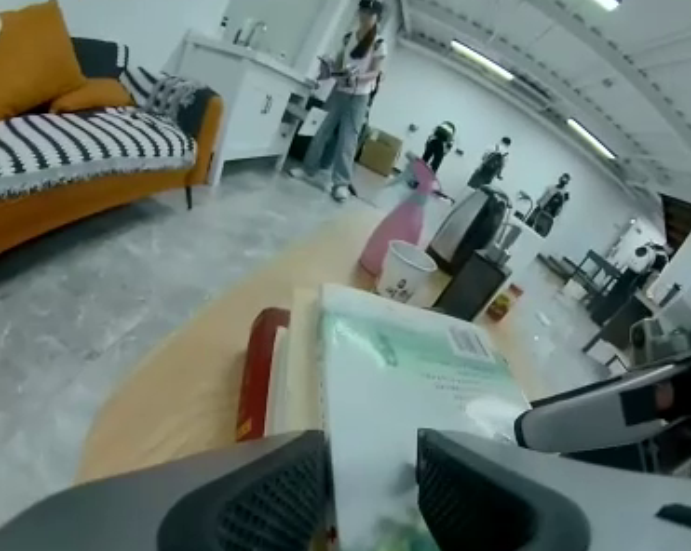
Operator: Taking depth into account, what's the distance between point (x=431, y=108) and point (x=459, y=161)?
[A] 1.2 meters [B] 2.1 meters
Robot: A
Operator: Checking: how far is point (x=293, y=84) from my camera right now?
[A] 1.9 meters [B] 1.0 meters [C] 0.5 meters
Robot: A
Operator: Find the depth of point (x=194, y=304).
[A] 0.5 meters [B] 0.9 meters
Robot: B
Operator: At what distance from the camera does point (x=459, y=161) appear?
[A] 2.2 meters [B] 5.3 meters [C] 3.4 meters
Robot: B
